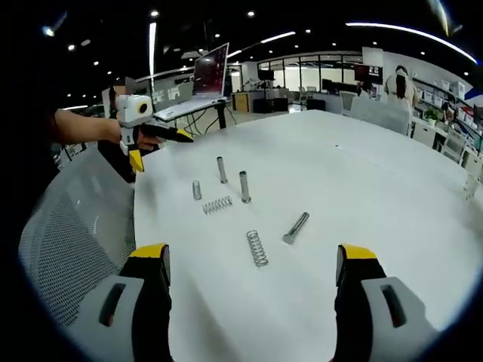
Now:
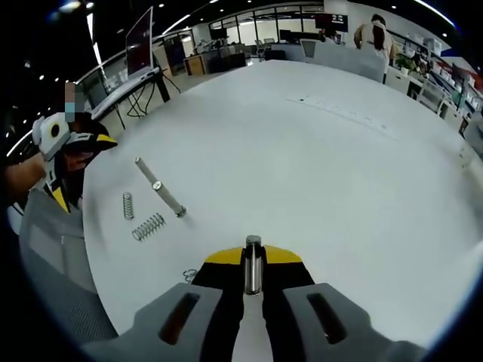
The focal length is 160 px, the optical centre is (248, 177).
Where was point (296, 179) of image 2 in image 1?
[331, 193]
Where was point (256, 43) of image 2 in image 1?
[299, 89]
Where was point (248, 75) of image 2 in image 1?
[297, 120]
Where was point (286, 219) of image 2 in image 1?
[323, 214]
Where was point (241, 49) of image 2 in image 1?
[285, 94]
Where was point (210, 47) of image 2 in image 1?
[256, 87]
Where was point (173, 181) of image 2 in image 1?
[240, 182]
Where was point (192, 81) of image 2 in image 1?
[240, 116]
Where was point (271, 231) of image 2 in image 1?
[313, 218]
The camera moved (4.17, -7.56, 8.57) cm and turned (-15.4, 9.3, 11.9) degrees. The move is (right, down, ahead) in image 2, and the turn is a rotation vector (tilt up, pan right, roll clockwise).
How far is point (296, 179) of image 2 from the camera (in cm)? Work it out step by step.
In image 1: (331, 193)
Lens distortion: too large to triangulate
Estimated depth ≈ 20.2 cm
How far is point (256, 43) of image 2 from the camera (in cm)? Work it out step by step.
In image 1: (299, 89)
Lens distortion: too large to triangulate
Estimated depth ≈ 411.4 cm
